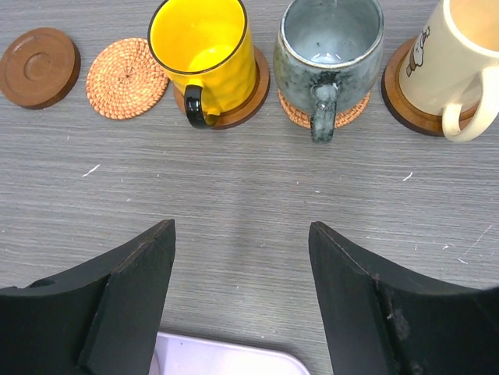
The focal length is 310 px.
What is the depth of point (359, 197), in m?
0.30
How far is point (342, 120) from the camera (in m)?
0.31
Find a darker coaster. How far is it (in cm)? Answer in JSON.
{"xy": [239, 115], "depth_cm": 32.6}
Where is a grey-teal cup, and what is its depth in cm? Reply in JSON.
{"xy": [328, 51], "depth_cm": 29.9}
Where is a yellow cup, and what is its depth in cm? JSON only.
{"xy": [199, 38], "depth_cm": 32.0}
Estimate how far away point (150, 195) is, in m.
0.34
